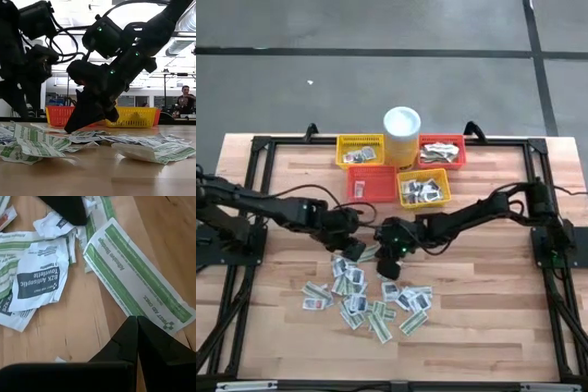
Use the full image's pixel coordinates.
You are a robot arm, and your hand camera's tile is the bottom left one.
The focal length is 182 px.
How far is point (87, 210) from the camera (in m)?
0.15
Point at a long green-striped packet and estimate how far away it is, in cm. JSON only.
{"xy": [134, 275], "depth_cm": 12.4}
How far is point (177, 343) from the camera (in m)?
0.07
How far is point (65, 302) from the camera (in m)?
0.14
